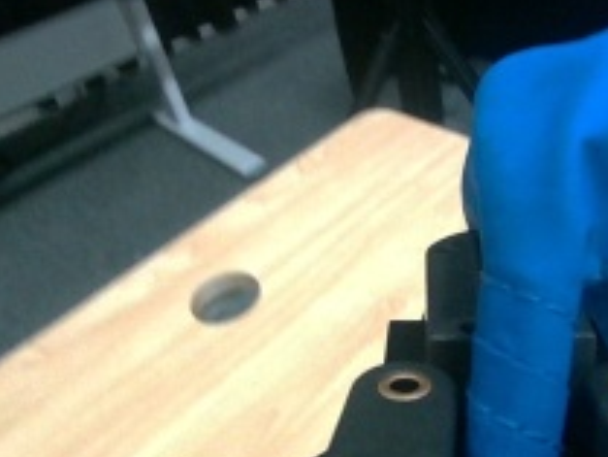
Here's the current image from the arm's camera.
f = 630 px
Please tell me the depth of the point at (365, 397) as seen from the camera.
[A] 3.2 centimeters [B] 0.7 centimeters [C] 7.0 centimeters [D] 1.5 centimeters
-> C
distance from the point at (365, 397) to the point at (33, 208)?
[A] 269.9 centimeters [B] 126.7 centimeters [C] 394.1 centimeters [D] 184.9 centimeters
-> D
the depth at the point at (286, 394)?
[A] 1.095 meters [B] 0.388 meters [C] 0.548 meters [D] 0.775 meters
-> B
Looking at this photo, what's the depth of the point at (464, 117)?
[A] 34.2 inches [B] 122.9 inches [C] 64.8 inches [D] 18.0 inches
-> C
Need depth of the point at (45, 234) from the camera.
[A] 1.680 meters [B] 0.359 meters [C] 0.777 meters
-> A
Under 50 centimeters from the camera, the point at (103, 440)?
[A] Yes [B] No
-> A
